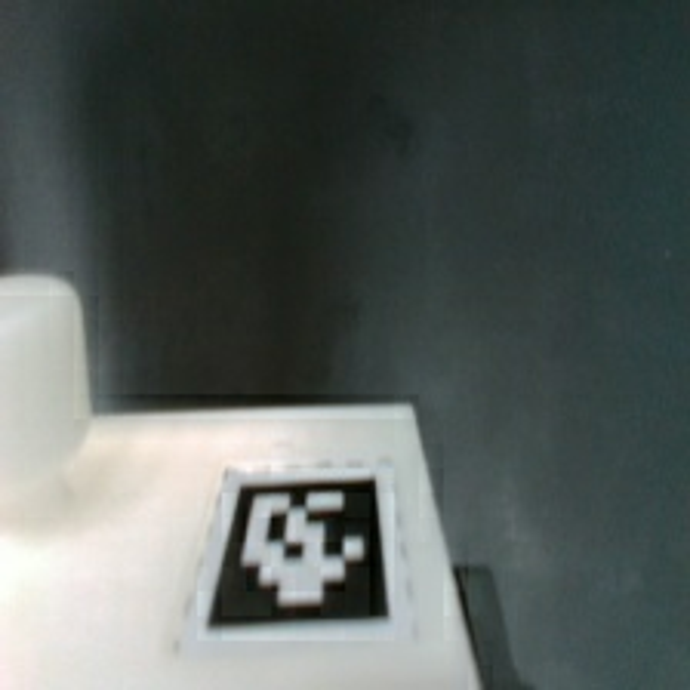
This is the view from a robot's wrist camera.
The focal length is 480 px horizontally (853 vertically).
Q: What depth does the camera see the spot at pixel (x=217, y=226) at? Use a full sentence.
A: Relative to the camera, the spot at pixel (x=217, y=226) sits at a depth of 130 millimetres.
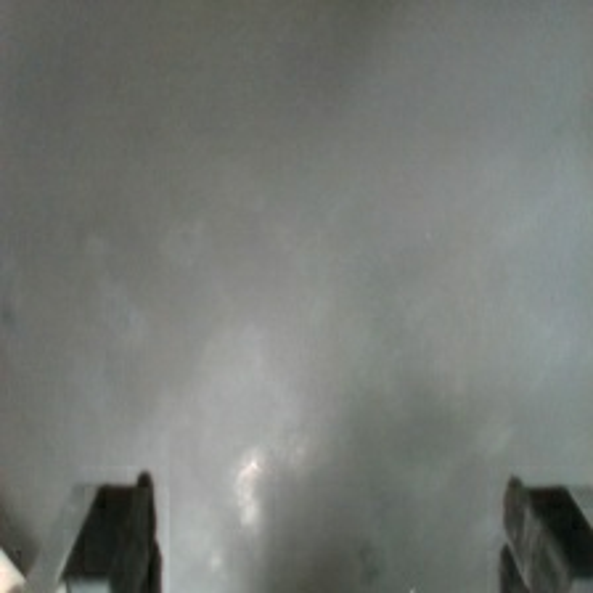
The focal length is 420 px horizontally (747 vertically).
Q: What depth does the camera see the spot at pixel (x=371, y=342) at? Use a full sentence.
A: Relative to the camera, the spot at pixel (x=371, y=342) sits at a depth of 158 millimetres.
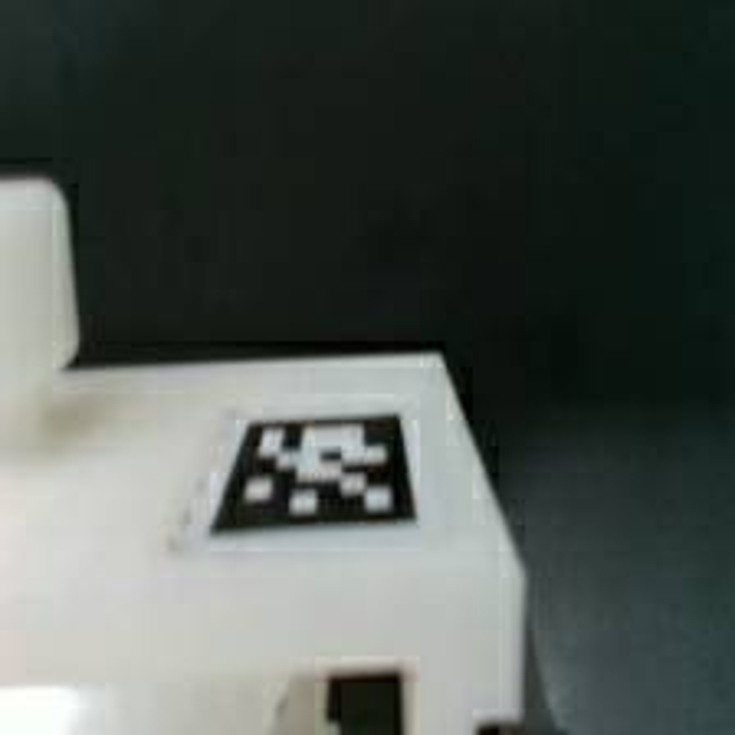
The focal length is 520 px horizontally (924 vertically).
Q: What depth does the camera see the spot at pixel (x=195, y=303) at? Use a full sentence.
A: Relative to the camera, the spot at pixel (x=195, y=303) sits at a depth of 87 millimetres.
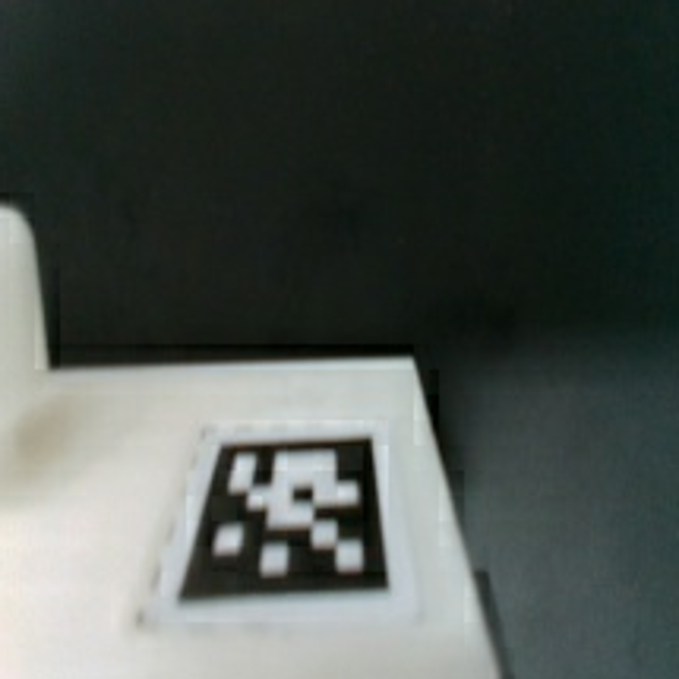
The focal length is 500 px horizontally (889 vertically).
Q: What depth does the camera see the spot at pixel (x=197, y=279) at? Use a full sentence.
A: Relative to the camera, the spot at pixel (x=197, y=279) sits at a depth of 85 millimetres.
